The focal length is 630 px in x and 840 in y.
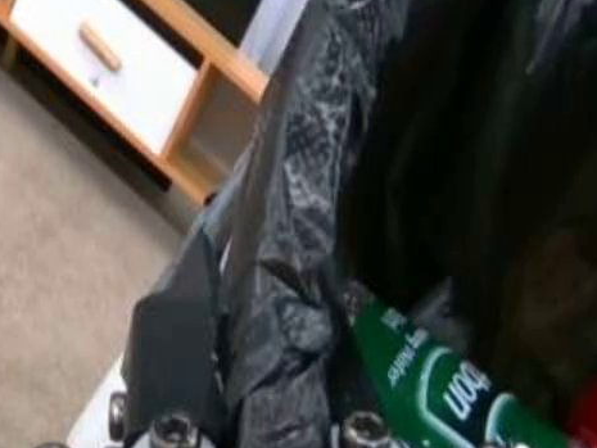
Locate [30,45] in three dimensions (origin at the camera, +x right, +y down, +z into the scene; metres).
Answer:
(-0.659, -0.335, 1.470)

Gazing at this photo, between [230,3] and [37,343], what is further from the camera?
[230,3]

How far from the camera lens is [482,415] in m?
0.162

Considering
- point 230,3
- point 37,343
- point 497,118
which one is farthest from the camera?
point 230,3

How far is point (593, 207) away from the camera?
22.2cm

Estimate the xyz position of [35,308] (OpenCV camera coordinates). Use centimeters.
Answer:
(-46.7, 11.1, 104.5)

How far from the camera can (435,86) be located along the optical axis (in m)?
0.182

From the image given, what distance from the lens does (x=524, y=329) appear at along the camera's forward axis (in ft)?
0.782

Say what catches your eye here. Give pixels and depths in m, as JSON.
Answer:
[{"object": "black bag", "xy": [583, 82], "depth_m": 0.193}]

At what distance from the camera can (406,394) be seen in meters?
0.161

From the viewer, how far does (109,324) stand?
117.4 cm

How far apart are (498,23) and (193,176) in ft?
4.663

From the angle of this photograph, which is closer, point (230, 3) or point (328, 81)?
point (328, 81)

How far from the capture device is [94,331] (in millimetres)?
1126

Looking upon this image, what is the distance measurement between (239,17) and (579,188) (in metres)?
1.627

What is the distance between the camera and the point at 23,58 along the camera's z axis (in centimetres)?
179.4

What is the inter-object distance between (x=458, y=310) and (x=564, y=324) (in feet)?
0.132

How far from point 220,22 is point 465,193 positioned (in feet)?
5.390
